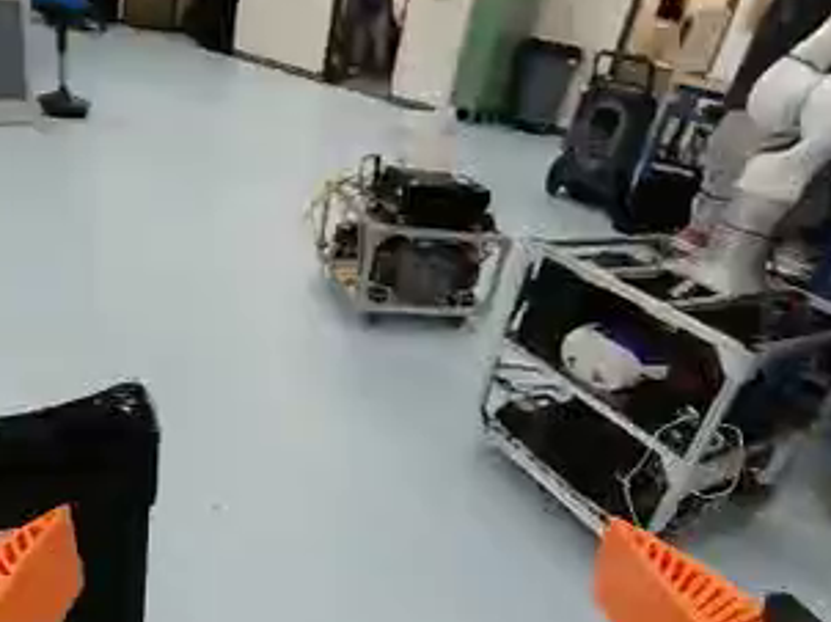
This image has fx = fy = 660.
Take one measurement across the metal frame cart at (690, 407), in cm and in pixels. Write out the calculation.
Physical span: about 73.4 cm
Edge pixels: (504, 336), (794, 447)
Span in the image = sqrt((794 - 504)^2 + (447 - 336)^2) = 311 px
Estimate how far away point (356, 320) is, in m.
2.26
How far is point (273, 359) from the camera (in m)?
1.93
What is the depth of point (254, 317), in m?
2.14
